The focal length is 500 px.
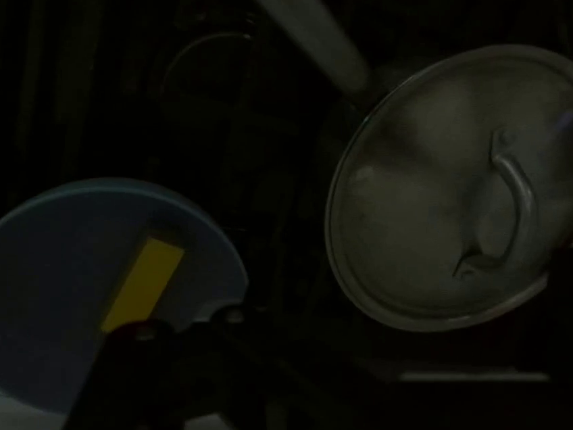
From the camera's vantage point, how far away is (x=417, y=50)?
1.181ft

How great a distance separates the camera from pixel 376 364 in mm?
482

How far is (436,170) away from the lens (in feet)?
0.936

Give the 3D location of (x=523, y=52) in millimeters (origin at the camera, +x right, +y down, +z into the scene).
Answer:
(129, -89, 261)

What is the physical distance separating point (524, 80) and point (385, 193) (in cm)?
10.1

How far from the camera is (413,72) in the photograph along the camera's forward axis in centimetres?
26.5

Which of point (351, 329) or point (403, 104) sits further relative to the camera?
point (351, 329)

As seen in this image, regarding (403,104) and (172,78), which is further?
(172,78)

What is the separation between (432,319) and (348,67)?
17.5 cm

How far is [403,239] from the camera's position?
303 millimetres

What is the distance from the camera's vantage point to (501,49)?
0.257m

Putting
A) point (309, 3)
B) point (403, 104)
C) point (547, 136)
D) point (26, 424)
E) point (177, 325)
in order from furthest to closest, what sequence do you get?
point (26, 424)
point (177, 325)
point (547, 136)
point (403, 104)
point (309, 3)

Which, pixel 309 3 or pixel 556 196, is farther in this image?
pixel 556 196

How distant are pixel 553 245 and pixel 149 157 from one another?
286mm

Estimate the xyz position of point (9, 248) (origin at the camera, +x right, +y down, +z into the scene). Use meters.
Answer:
(-0.163, 0.020, 0.306)

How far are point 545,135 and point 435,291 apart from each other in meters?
0.120

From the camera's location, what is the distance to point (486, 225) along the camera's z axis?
30.5cm

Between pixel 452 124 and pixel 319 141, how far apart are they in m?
0.094

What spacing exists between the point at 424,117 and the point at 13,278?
27.2 cm

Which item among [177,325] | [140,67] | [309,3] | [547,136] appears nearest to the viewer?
[309,3]

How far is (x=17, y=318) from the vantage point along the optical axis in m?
0.340

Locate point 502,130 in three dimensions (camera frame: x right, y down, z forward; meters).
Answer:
(0.125, -0.049, 0.278)

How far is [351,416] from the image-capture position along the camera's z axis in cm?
7.8
